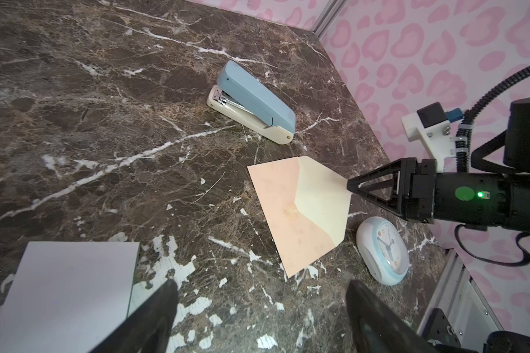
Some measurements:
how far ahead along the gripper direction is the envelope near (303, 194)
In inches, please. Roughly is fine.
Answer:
about 9in
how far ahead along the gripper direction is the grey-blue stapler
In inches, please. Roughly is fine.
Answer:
about 10in
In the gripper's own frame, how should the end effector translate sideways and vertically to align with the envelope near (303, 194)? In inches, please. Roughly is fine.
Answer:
right by 3in and down by 4in
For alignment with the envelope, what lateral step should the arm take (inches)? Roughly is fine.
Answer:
right by 3in
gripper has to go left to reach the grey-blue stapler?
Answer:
yes
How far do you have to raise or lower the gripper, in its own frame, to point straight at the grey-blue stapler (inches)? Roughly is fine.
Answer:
up by 2in
